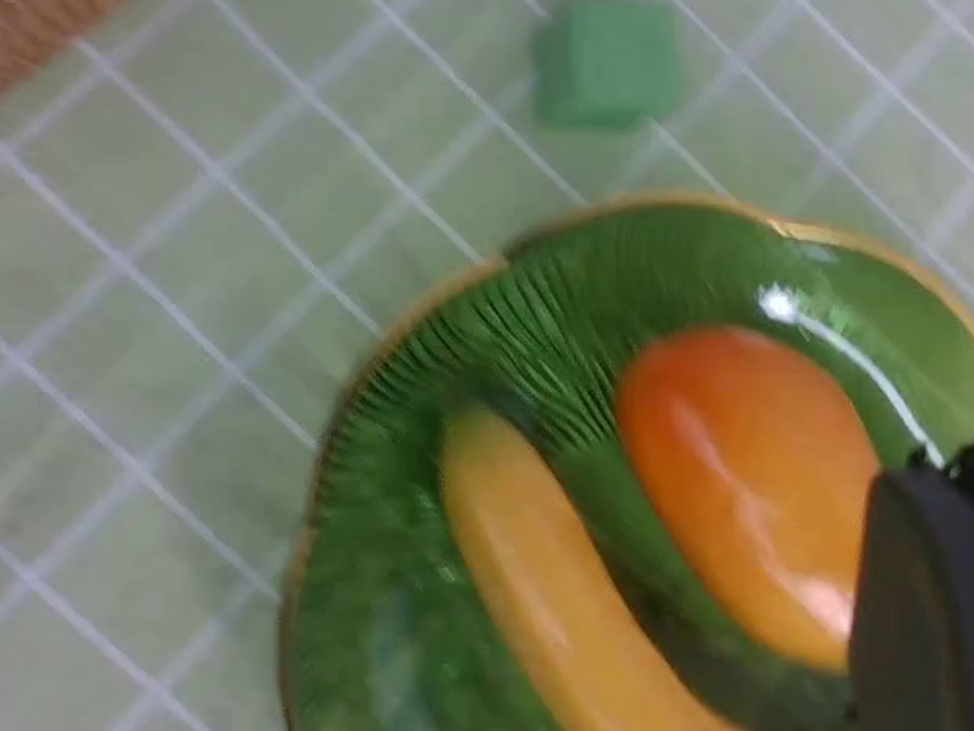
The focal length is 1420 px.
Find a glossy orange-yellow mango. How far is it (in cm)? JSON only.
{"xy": [744, 433], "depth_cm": 37.8}
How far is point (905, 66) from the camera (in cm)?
50.3
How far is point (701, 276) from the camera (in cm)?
41.6
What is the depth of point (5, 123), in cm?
41.2
